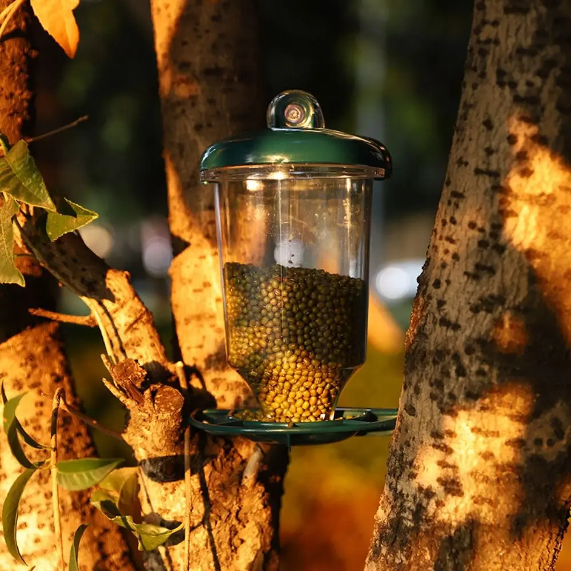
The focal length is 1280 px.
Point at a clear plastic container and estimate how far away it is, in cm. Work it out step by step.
Position in the image: (295, 280)
Opposite edges: (288, 164), (300, 419)
Size in the image = √((300 - 288)² + (419 - 164)²) = 255 px
Physical size ≈ 16.3 cm
Distance = focal length · physical size / size in the image = 1280 · 16.3 / 255 = 81.8 cm
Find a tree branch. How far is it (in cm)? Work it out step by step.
Position in the image: (101, 295)
Opposite edges: (23, 213), (172, 374)
Size in the image = √((172 - 23)² + (374 - 213)²) = 219 px
Physical size ≈ 14.0 cm
Distance = focal length · physical size / size in the image = 1280 · 14.0 / 219 = 81.8 cm
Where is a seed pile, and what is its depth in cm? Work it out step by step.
Position in the image: (294, 337)
Opposite edges: (276, 265), (314, 420)
Size in the image = √((314 - 276)² + (420 - 265)²) = 160 px
Physical size ≈ 10.1 cm
Distance = focal length · physical size / size in the image = 1280 · 10.1 / 160 = 80.8 cm
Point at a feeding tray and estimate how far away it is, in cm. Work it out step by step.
Position in the image: (301, 429)
Opposite edges: (194, 427), (393, 425)
Size in the image = √((393 - 194)² + (427 - 425)²) = 199 px
Physical size ≈ 11.8 cm
Distance = focal length · physical size / size in the image = 1280 · 11.8 / 199 = 75.9 cm
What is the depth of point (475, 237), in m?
0.66
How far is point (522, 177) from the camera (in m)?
0.65
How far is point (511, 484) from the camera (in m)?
0.66
